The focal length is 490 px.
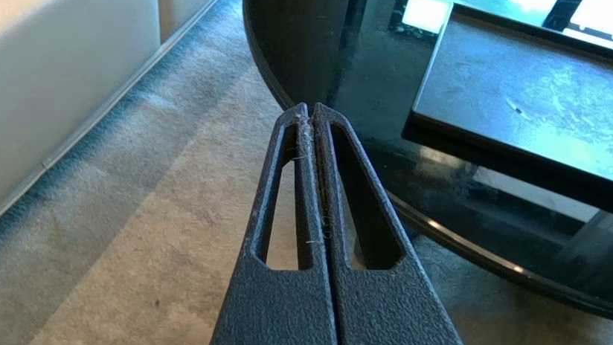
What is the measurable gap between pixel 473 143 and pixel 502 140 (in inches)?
1.24

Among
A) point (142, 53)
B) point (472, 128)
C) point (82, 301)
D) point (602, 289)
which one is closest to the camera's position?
point (602, 289)

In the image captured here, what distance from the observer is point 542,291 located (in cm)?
43.8

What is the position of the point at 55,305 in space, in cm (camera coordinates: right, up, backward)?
(-42.8, -22.8, -80.5)

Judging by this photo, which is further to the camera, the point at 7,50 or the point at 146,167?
the point at 146,167

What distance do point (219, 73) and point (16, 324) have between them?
28.43 inches

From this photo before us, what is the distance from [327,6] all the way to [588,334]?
0.721 metres

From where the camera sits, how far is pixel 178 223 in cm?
93.9

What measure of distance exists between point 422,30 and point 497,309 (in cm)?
53.1

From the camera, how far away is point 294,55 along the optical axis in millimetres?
592

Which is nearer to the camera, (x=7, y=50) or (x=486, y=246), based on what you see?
(x=486, y=246)

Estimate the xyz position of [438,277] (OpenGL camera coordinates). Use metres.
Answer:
(0.240, -0.193, -0.926)

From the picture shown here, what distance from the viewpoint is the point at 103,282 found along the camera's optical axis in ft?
2.769

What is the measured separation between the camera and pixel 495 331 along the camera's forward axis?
0.876m

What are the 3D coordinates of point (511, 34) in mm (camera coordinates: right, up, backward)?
(271, 184, -660)

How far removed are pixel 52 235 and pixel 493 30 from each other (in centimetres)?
82.4

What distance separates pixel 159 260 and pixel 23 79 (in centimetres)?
39.2

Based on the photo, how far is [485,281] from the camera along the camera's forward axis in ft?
3.068

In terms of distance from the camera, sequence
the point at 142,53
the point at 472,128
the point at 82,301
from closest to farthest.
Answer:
the point at 472,128 → the point at 82,301 → the point at 142,53

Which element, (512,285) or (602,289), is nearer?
(602,289)

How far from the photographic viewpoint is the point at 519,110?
565 millimetres

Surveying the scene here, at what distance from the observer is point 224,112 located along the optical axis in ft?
3.756

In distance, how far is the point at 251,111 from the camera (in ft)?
3.786
